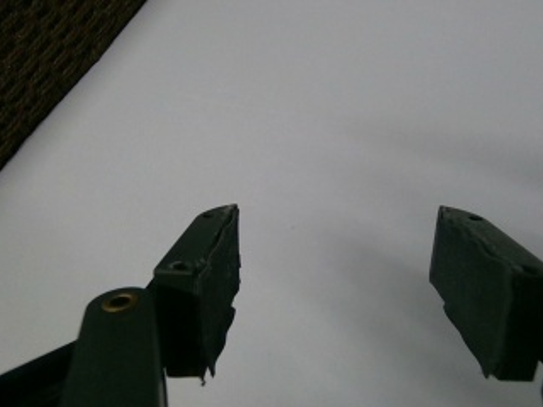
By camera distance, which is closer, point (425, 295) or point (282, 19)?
point (425, 295)

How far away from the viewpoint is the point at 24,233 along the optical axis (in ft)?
1.026

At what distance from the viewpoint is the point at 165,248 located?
227 millimetres

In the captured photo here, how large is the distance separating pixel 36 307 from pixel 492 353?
0.282 m

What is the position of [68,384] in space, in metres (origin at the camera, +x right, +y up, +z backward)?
(-0.027, -0.024, -0.051)

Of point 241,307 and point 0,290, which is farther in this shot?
point 0,290

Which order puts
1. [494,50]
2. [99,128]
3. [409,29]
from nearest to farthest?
[494,50], [409,29], [99,128]

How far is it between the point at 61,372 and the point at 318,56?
0.728 feet

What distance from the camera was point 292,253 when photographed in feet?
0.596

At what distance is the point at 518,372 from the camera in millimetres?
69

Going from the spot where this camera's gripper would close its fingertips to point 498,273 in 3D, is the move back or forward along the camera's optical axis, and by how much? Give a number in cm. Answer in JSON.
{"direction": "back", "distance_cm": 4.2}

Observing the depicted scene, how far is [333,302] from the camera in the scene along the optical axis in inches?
6.30

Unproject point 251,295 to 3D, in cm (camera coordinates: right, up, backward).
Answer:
(-0.9, -4.5, -18.3)

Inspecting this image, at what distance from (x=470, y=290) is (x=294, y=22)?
0.241 metres

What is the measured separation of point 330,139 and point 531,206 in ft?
0.335

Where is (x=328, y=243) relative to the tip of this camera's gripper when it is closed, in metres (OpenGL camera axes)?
(0.010, -0.012, -0.063)

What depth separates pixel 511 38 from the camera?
0.174 meters

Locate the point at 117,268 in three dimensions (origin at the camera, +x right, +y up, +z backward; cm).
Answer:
(-9.6, -4.1, -23.9)

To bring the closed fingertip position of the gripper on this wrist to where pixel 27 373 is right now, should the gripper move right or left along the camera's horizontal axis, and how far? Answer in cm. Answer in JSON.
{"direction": "left", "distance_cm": 5.7}

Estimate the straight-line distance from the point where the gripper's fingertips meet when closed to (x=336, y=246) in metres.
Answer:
0.063

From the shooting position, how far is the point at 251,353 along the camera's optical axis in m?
0.169

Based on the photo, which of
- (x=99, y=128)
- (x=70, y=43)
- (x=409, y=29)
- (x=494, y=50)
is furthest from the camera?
(x=70, y=43)

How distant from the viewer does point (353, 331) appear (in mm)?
150

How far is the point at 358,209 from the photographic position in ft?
0.571

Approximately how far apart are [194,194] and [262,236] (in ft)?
0.208

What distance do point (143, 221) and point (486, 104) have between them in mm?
210

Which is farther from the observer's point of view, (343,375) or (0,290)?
(0,290)
